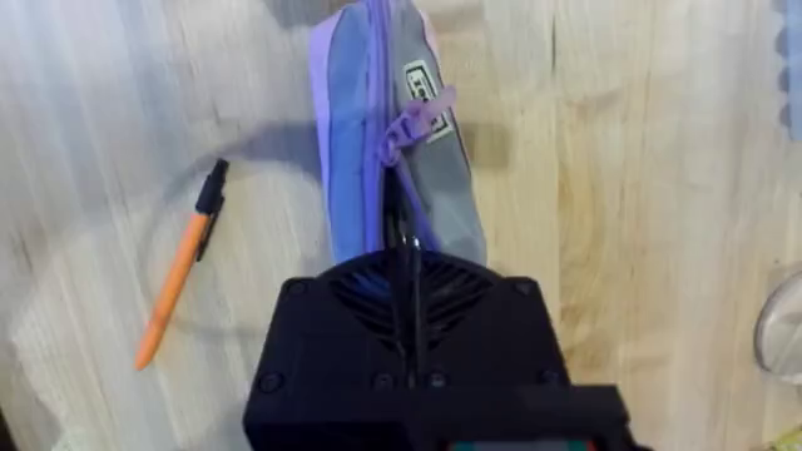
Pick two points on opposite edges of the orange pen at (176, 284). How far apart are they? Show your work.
Physical size ≈ 14.7 cm
Endpoints: (143, 367), (226, 161)
Size in pixels = √((226 - 143)² + (367 - 161)²) = 222 px
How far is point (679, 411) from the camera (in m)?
0.378
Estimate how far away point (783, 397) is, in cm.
39.1
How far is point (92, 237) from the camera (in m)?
0.278
